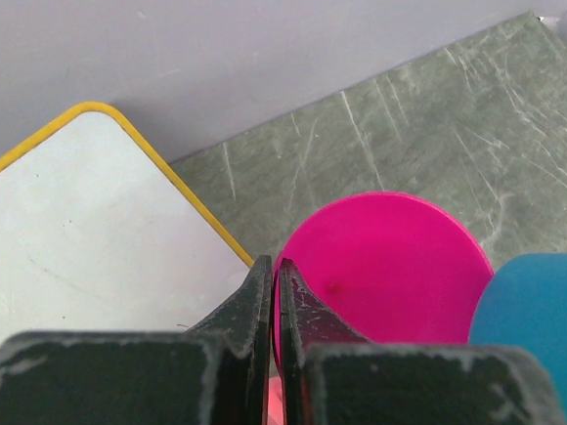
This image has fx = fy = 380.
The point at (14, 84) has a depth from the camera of 22.8 centimetres.
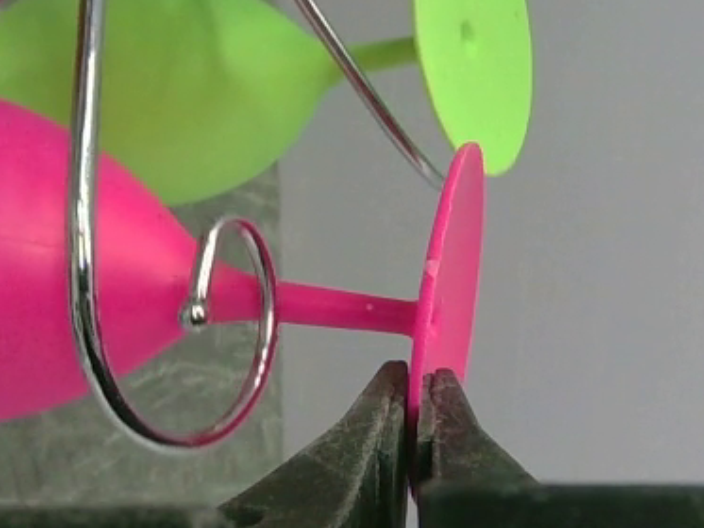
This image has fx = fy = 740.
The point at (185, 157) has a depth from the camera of 24.7 centimetres.
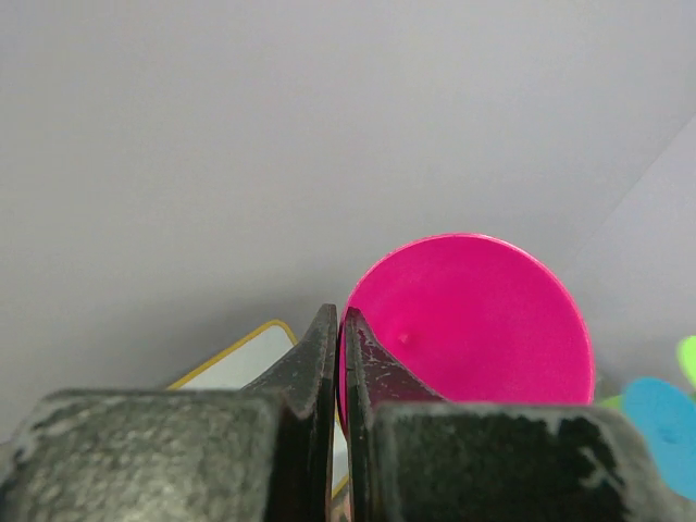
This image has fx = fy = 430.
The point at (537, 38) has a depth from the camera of 40.5 centimetres.
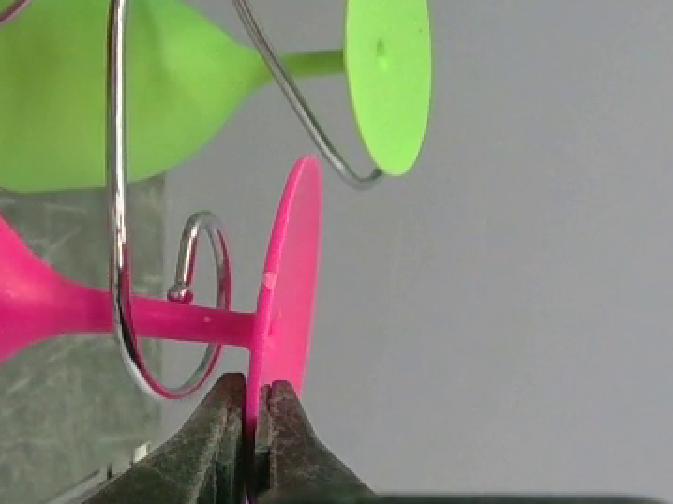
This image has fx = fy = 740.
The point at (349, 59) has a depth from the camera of 21.2 centimetres.
